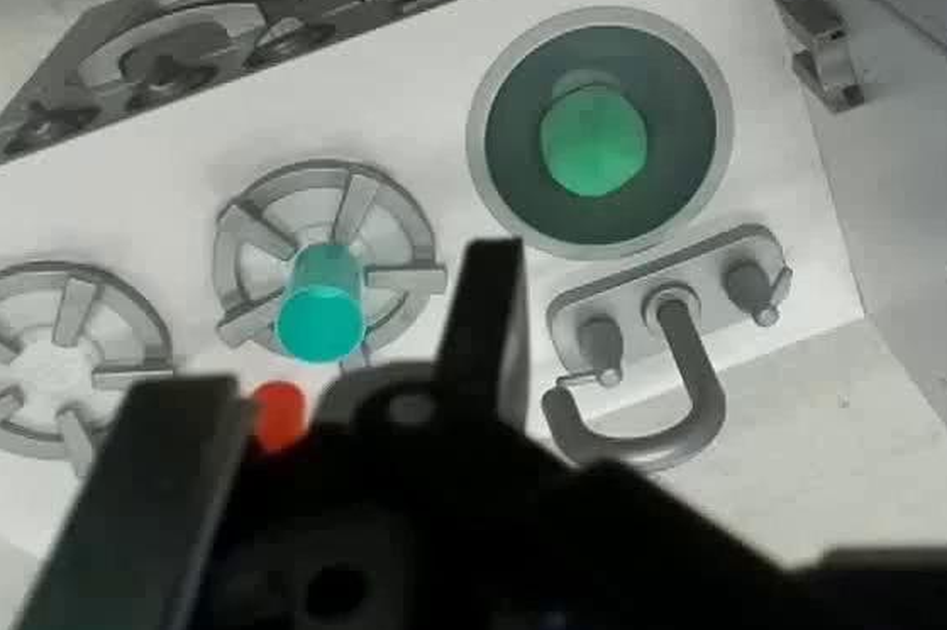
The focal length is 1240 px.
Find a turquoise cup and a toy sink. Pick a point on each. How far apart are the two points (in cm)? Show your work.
Turquoise cup: at (319, 310), depth ≈ 66.8 cm
Toy sink: at (678, 188), depth ≈ 76.7 cm
Offset in the image plane ≈ 20.5 cm
Depth offset = 76.7 - 66.8 = 9.9 cm
Total distance = sqrt(offset in the image plane^2 + depth offset^2) = sqrt(20.5^2 + 9.9^2) = 22.8 cm
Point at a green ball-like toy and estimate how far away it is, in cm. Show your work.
Pixel: (592, 141)
Edges: (593, 83), (593, 198)
Span in pixels = 198 - 83 = 115 px
Physical span ≈ 7.3 cm
Depth = focal length * physical span / span in pixels = 1240 * 7.3 / 115 = 78.7 cm
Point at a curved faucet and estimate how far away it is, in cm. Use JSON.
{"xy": [697, 366], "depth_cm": 70.4}
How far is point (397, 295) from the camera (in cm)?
74.9
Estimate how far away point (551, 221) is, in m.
0.762
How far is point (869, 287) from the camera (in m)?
0.775
